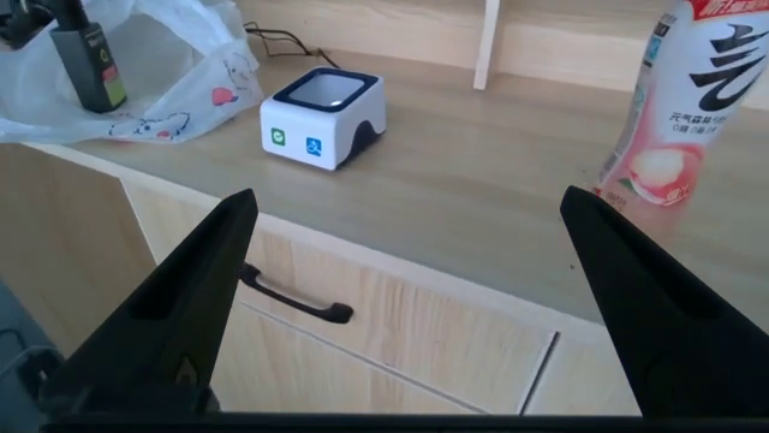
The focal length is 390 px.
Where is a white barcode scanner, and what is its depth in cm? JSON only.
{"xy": [321, 117], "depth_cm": 37.1}
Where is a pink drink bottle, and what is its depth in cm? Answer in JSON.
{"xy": [679, 108], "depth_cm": 25.1}
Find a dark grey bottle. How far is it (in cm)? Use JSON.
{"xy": [88, 54], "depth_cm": 46.0}
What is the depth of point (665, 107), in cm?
25.6
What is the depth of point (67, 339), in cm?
119.2
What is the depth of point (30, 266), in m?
1.043
